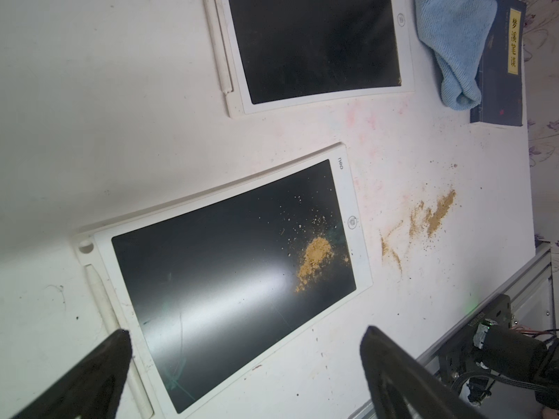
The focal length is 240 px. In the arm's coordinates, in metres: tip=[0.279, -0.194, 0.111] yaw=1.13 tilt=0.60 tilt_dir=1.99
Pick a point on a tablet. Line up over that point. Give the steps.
Tablet: at (224, 271)
Spot straight below the gripper: (194, 269)
Error right in the picture ≈ 0.024 m
Error up in the picture ≈ -0.005 m
Picture right, in the arm's axes = (cos(yaw), sin(yaw)) = (cos(1.13), sin(1.13)) = (0.427, 0.904)
Picture up, in the arm's axes = (-sin(yaw), cos(yaw)) = (-0.904, 0.427)
Move = error right * picture right + error up * picture up = 0.024 * (0.427, 0.904) + (-0.005) * (-0.904, 0.427) = (0.015, 0.020) m
Goal = tip + move = (0.279, -0.194) + (0.015, 0.020) = (0.294, -0.174) m
Distance to move = sqrt(0.015^2 + 0.020^2) = 0.025 m
Lined up before moving (within 0.02 m)? 0.025 >= 0.02, so no
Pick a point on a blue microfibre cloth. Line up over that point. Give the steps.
Blue microfibre cloth: at (454, 23)
Spot straight below the gripper: (194, 269)
Error right in the picture ≈ 0.309 m
Error up in the picture ≈ 0.248 m
Picture right, in the arm's axes = (cos(yaw), sin(yaw)) = (cos(1.13), sin(1.13)) = (0.427, 0.904)
Picture up, in the arm's axes = (-sin(yaw), cos(yaw)) = (-0.904, 0.427)
Move = error right * picture right + error up * picture up = 0.309 * (0.427, 0.904) + 0.248 * (-0.904, 0.427) = (-0.092, 0.385) m
Goal = tip + move = (0.279, -0.194) + (-0.092, 0.385) = (0.187, 0.191) m
Distance to move = sqrt((-0.092)^2 + 0.385^2) = 0.396 m
Lined up before moving (within 0.02 m)? 0.396 >= 0.02, so no
